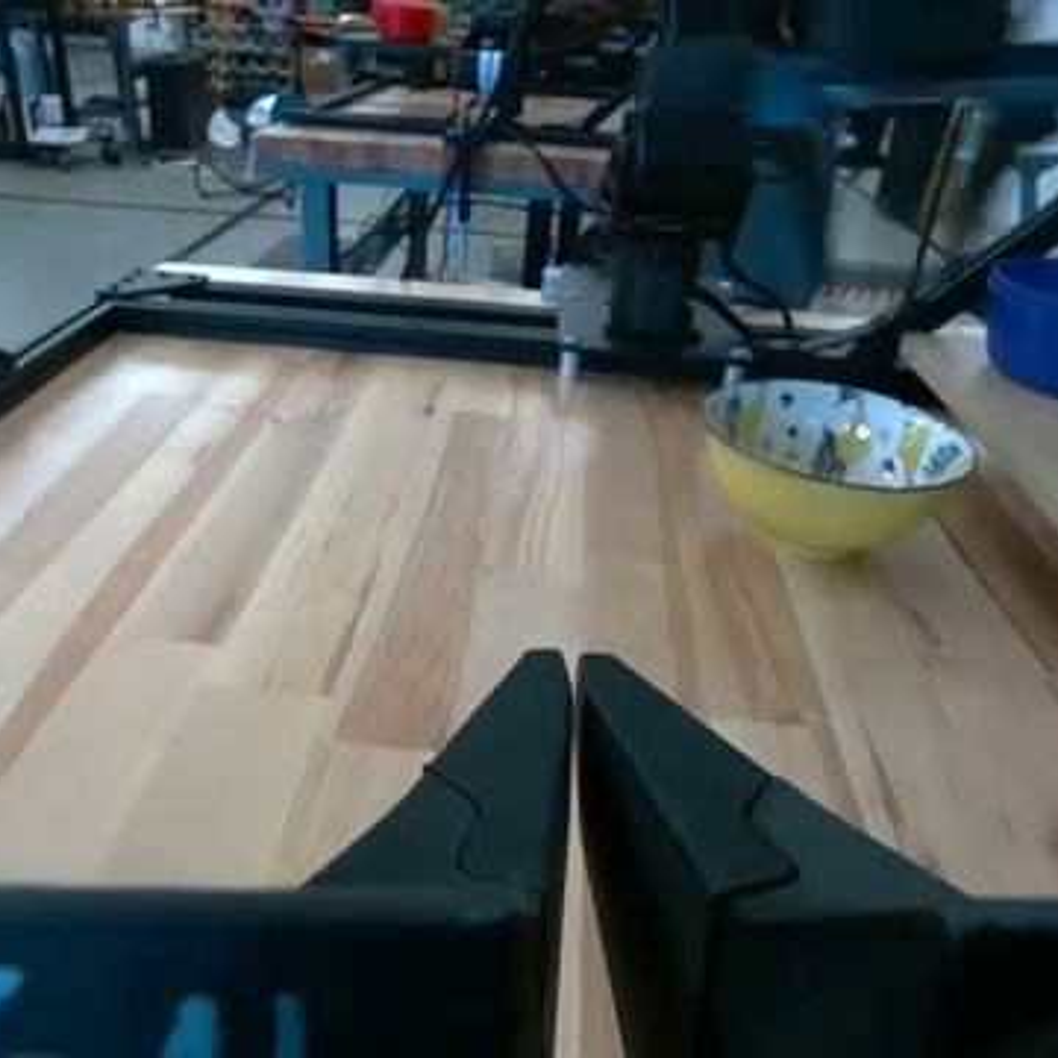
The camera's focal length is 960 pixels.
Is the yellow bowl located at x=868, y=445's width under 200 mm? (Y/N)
Y
